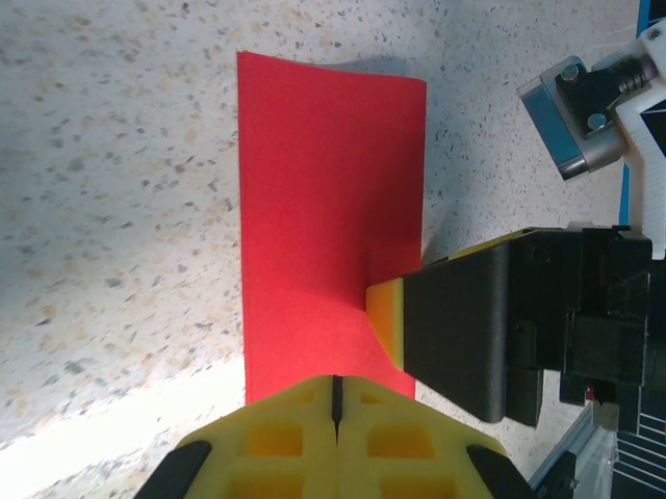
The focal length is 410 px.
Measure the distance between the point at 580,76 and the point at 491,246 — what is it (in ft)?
0.230

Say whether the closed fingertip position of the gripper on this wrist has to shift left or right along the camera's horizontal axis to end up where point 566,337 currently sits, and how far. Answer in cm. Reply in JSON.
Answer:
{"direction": "right", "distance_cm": 7.1}

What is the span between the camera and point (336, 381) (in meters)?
0.085

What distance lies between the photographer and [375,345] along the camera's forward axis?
0.655 feet

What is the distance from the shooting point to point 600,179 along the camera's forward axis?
0.432m

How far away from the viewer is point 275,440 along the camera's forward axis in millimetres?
72

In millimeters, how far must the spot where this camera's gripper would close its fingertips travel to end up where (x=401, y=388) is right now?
132

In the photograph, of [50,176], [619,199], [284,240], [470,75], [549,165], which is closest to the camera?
[50,176]

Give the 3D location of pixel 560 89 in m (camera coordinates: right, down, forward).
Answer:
(0.082, -0.057, 0.144)

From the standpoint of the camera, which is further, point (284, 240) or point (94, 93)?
point (284, 240)

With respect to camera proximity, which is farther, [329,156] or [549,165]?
[549,165]

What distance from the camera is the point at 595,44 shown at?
0.374 metres

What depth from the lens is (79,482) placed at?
0.400 ft

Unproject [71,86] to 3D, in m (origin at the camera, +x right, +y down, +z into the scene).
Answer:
(-0.071, -0.044, 0.109)

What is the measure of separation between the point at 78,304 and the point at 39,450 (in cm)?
4.2

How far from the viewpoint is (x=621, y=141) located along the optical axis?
0.448 feet

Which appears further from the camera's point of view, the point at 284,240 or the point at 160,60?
the point at 284,240

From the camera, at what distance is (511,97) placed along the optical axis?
0.275 m

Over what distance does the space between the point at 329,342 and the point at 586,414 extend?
473mm

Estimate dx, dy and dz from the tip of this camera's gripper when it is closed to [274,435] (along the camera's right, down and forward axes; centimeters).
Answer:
(-1.2, -0.1, -2.2)

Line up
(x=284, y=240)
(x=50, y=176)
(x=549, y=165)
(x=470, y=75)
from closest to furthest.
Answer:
1. (x=50, y=176)
2. (x=284, y=240)
3. (x=470, y=75)
4. (x=549, y=165)

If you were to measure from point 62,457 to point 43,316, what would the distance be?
0.043 meters

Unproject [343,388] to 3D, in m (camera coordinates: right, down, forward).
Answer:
(0.002, 0.028, 0.082)

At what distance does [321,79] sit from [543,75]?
84 mm

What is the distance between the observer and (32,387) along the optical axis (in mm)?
111

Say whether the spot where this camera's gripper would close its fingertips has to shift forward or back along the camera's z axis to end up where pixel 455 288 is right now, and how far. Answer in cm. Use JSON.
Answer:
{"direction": "forward", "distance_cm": 4.3}

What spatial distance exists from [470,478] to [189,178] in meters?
0.117
